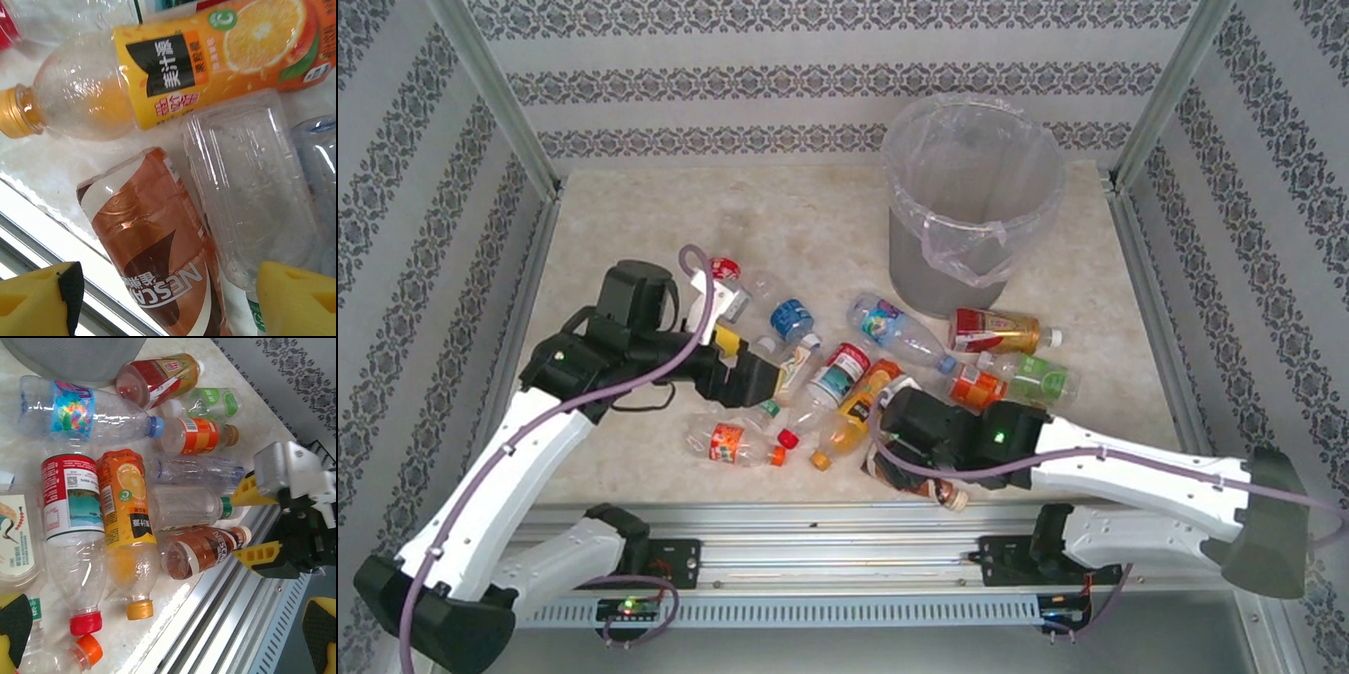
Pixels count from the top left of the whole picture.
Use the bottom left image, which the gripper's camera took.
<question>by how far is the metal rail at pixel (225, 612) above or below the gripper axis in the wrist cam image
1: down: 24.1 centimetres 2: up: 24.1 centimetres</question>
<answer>1: down: 24.1 centimetres</answer>
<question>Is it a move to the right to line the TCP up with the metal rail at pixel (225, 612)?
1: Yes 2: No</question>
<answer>1: Yes</answer>
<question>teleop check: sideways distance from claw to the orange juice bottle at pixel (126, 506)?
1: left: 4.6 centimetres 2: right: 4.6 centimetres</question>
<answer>1: left: 4.6 centimetres</answer>
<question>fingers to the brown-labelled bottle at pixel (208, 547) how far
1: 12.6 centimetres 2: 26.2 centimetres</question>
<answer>2: 26.2 centimetres</answer>
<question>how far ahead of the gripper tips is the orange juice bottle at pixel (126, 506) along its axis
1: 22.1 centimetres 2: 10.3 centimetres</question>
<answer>1: 22.1 centimetres</answer>
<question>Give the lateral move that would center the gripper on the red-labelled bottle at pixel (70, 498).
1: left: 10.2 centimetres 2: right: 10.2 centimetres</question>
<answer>1: left: 10.2 centimetres</answer>
